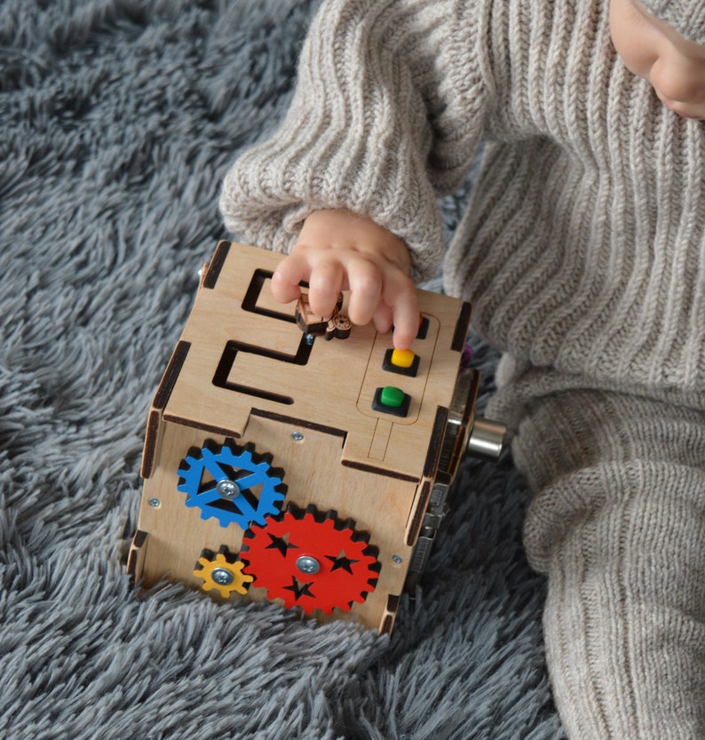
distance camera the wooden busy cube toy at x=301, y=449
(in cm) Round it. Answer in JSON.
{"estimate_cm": 66}

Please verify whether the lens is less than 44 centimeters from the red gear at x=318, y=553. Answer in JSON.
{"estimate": false}

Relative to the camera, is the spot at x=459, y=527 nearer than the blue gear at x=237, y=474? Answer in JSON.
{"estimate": false}

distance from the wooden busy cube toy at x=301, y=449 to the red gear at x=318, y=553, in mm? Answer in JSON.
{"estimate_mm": 57}

